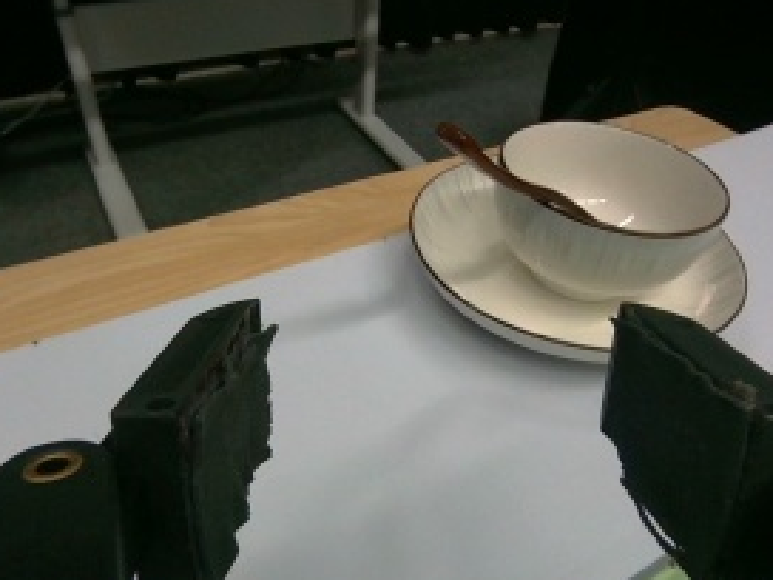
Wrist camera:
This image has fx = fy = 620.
quick check: the spoon @ x=467, y=140 or the saucer @ x=458, y=217 closer to cam? the spoon
width check, the white ceramic bowl @ x=649, y=191 vs 0.062 meters: is it wider yes
What depth does the camera see the white ceramic bowl @ x=649, y=191 at? 0.343 meters
How far apart, point to point, are the spoon @ x=467, y=140 and the saucer @ x=458, y=217? 0.158 meters
